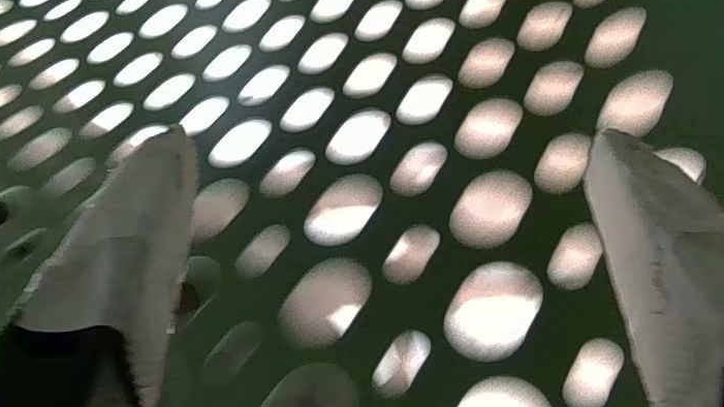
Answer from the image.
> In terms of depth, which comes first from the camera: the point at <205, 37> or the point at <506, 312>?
the point at <506, 312>
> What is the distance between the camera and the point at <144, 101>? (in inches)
8.8 inches
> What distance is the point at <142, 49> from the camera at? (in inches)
9.6 inches
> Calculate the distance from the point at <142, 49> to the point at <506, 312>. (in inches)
6.5 inches
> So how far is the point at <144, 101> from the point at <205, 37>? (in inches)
1.5 inches
